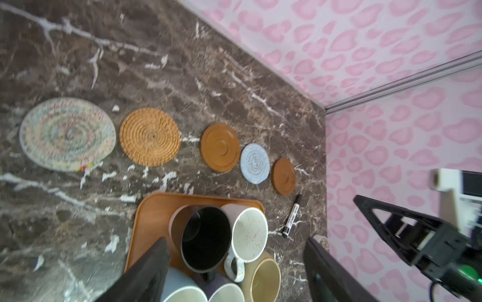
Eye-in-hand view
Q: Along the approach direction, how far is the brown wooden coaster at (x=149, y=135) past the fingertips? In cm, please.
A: Approx. 23.7 cm
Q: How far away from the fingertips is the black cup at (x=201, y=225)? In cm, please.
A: Approx. 27.5 cm
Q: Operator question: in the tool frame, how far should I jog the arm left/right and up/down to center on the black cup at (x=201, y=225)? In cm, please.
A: 6.8 cm to the left / 19.6 cm down
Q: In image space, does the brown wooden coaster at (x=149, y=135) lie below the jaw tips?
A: No
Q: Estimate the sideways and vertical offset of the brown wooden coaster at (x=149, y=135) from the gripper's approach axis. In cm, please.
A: 16.2 cm to the left / 3.3 cm down
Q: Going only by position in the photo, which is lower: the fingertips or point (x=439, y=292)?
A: Point (x=439, y=292)
